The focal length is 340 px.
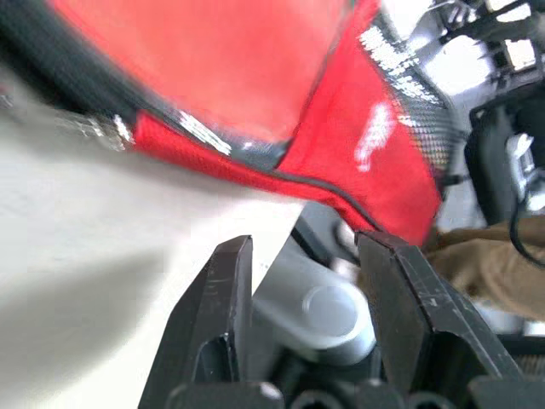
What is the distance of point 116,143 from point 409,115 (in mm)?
164

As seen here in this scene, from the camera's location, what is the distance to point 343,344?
35.2 cm

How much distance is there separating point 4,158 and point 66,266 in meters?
0.03

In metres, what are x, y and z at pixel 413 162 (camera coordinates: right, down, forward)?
(0.083, -0.026, 0.196)

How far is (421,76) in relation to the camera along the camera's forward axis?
210mm

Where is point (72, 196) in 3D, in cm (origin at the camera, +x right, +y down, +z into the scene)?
(-5.4, -0.3, 9.0)

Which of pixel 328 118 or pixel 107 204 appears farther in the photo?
pixel 328 118

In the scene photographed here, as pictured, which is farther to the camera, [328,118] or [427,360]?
[328,118]

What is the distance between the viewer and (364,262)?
0.10m

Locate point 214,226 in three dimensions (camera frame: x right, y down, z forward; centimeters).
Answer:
(-2.1, 0.7, 12.2)

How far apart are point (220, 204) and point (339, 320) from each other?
291 millimetres

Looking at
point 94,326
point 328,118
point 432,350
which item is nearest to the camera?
point 432,350

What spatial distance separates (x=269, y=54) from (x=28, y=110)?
0.09 m

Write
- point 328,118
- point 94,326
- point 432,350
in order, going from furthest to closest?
point 328,118 > point 94,326 > point 432,350

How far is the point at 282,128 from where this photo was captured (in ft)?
0.44

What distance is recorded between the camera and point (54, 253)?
3.48 inches

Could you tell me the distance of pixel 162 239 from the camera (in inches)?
4.29

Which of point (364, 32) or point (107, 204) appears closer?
point (107, 204)

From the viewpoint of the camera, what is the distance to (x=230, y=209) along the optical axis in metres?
0.13

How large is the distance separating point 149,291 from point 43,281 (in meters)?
0.03

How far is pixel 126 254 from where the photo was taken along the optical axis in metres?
0.10

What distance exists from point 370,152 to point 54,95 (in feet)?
0.45

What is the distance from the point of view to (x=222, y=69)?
11.7cm
